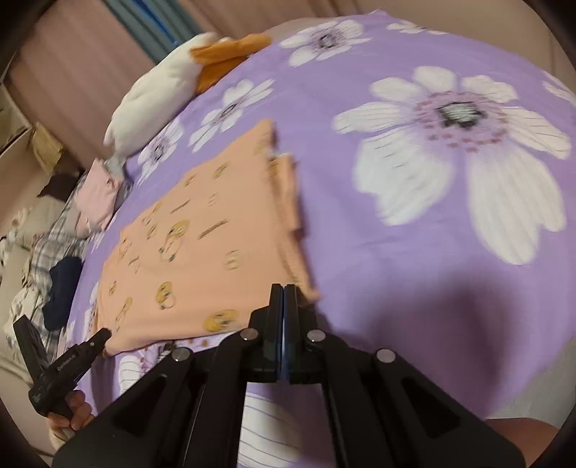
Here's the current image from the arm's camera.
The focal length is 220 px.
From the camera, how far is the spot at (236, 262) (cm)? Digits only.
14.7

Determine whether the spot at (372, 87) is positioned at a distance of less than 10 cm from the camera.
Nope

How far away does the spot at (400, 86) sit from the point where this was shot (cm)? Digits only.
18.6

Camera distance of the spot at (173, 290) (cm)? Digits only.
16.5

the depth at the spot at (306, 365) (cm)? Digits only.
6.7

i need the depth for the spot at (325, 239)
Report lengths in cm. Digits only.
13.8

